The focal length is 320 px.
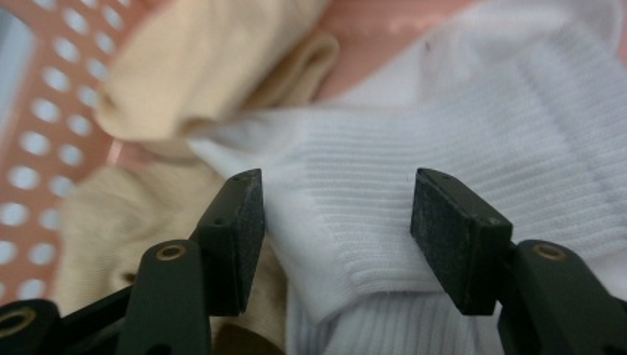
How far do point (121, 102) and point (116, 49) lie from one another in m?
0.042

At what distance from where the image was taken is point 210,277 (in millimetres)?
72

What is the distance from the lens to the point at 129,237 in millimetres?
126

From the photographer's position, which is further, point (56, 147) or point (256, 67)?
point (56, 147)

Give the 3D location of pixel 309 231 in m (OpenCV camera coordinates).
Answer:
(-0.001, 0.016, 0.098)

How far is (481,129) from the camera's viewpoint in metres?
0.108

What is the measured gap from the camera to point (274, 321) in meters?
0.091

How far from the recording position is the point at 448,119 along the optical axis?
0.116m

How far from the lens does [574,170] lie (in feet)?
0.308

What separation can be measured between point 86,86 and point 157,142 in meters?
0.053

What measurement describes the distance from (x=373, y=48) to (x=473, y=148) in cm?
7.3

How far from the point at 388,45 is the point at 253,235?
4.44 inches

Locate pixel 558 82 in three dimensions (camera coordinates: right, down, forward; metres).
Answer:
(0.080, -0.031, 0.103)

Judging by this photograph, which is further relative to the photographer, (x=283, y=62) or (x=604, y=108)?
(x=283, y=62)

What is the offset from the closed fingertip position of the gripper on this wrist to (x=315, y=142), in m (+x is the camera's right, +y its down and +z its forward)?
(-0.008, -0.021, 0.001)

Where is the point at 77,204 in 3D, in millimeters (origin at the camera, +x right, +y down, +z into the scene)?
(-97, 11, 131)

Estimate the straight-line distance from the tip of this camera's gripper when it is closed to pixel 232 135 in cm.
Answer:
4.8

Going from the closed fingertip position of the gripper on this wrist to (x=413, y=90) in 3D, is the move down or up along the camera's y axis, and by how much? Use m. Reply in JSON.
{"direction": "up", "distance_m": 0.044}

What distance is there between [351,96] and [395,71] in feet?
0.070

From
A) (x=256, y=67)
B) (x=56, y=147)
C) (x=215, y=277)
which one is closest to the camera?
(x=215, y=277)

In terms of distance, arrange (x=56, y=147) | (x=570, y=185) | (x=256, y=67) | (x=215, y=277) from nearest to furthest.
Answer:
1. (x=215, y=277)
2. (x=570, y=185)
3. (x=256, y=67)
4. (x=56, y=147)

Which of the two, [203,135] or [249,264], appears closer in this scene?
[249,264]

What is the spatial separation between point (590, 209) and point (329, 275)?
77 mm

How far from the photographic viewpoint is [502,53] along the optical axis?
121mm

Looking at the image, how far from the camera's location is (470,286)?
7.2cm

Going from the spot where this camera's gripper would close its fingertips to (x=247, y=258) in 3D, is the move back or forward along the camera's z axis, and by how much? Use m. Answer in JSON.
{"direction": "back", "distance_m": 0.033}

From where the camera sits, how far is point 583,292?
57 millimetres
